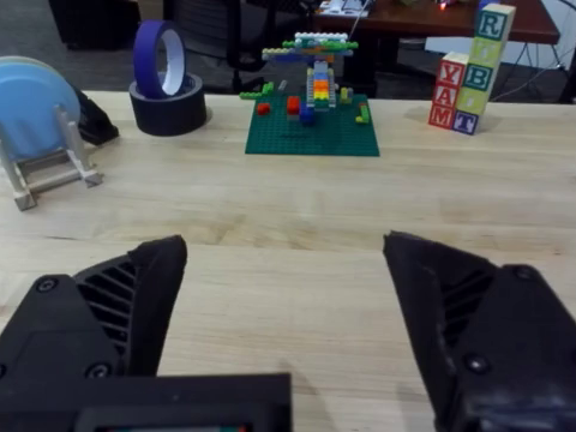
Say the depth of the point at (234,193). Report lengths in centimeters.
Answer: It's roughly 46.5 cm from the lens.
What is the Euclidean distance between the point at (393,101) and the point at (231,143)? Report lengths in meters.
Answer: The distance is about 0.248 m.
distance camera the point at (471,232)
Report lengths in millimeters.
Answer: It's about 420 mm away.
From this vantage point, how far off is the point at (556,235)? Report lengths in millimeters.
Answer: About 417 mm.
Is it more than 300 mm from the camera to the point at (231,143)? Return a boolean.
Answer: True
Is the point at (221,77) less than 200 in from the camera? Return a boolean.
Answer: True
